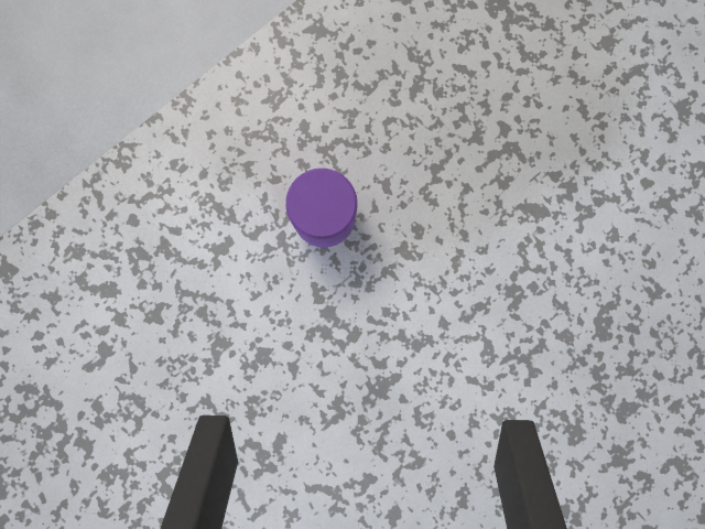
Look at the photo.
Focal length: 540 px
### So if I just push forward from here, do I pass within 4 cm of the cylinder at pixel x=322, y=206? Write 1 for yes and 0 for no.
1

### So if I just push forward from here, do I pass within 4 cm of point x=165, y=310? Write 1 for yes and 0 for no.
0

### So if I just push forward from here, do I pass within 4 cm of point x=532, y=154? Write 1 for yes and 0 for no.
0

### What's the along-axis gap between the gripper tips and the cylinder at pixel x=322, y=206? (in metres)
~0.084 m

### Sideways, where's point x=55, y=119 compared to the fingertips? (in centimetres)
12.9 cm to the left

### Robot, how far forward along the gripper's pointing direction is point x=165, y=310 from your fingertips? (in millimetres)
~83 mm

